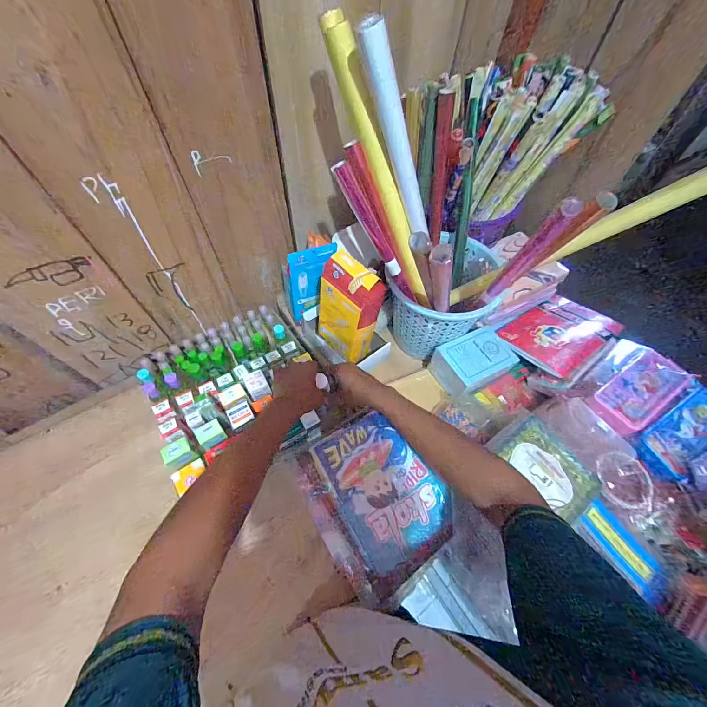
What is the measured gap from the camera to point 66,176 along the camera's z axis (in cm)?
44.6

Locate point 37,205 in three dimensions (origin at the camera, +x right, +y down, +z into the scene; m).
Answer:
(-0.450, -0.211, 0.446)

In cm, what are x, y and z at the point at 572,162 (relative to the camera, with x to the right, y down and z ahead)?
(52.4, -45.6, 74.8)

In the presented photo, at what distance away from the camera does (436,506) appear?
49.3 centimetres

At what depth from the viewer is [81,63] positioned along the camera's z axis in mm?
383

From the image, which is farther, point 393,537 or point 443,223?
point 443,223

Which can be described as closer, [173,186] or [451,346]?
[173,186]

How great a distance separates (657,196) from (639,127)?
0.328m

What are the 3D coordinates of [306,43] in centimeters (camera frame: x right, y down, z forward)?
(-7.3, -48.7, 49.2)

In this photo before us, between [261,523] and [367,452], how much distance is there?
0.253 meters

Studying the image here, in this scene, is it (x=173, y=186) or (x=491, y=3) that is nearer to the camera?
(x=173, y=186)

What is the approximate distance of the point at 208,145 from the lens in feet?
1.704

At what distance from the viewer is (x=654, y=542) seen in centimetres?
52.0

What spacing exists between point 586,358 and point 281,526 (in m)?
0.728

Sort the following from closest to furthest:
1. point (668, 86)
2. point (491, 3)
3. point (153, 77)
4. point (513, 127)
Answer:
point (153, 77), point (513, 127), point (668, 86), point (491, 3)

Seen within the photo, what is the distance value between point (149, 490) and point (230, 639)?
32.8cm

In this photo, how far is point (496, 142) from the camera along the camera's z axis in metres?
0.534

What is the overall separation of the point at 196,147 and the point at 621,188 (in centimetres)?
84.6

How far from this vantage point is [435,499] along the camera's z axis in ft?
1.631

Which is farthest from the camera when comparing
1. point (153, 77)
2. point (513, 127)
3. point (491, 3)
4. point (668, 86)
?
point (491, 3)

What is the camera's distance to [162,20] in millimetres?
397

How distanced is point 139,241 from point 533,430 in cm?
77.8

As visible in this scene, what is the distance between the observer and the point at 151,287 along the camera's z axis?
630mm
